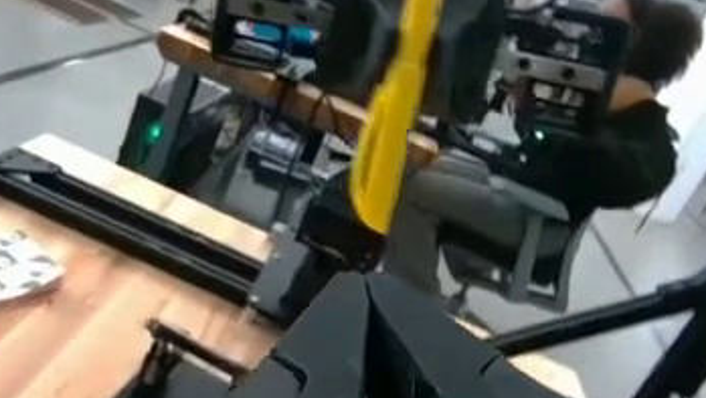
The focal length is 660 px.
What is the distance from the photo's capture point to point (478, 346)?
0.078 m

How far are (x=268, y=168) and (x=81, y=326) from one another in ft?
7.163

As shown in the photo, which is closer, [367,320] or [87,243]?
[367,320]

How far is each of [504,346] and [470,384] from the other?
25.28 inches

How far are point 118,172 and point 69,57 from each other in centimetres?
307.8

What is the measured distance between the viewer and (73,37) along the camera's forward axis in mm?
3815

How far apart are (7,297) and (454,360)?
555 millimetres

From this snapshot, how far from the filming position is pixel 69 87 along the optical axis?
315.2 cm

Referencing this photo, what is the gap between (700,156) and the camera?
4997 mm

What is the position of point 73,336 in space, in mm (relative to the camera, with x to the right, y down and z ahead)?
(-235, 116, 537)

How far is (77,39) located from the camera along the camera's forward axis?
3813 mm

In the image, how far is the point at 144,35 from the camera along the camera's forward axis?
4455 mm

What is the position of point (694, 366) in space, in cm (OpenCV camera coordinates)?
(32.9, 16.2, 65.2)

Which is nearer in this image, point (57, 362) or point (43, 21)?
point (57, 362)

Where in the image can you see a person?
[634, 108]

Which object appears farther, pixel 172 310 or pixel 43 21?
pixel 43 21

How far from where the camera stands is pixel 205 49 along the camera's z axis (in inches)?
63.90

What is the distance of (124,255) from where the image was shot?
0.671 metres
